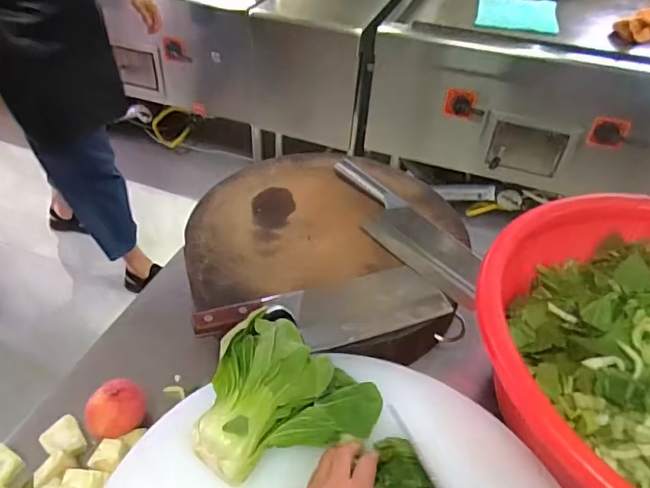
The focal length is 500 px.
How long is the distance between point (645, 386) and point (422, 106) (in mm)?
2000

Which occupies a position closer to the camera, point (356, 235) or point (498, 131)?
point (356, 235)

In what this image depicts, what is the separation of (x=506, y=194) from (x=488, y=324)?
145.5 centimetres

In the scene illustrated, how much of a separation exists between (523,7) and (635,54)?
0.390m

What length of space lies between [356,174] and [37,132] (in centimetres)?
101.9

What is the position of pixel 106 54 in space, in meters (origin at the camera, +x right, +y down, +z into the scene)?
(-0.624, -0.541, 1.393)

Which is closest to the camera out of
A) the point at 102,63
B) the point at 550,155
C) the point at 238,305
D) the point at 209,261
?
the point at 238,305

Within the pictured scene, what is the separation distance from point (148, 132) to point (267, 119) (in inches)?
21.95

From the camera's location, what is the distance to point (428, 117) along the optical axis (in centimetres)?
233.8

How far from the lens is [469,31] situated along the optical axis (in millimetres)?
1661

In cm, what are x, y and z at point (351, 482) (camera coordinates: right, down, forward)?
(2.3, 20.8, 43.9)

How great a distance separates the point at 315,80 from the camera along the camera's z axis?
2282 mm

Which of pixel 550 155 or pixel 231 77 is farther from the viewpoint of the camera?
pixel 231 77

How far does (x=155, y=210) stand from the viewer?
1869 millimetres

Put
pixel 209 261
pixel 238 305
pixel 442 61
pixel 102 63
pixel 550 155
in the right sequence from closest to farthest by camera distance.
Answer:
pixel 238 305
pixel 209 261
pixel 102 63
pixel 550 155
pixel 442 61

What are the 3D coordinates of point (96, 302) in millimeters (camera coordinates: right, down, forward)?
(-817, 210, 1739)

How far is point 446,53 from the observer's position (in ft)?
6.863

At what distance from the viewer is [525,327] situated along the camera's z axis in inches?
22.47

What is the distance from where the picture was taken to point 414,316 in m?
0.630

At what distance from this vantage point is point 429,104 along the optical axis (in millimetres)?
2298

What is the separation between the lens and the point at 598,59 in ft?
5.248

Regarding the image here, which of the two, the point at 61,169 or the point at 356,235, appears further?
the point at 61,169

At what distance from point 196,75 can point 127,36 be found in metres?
0.343
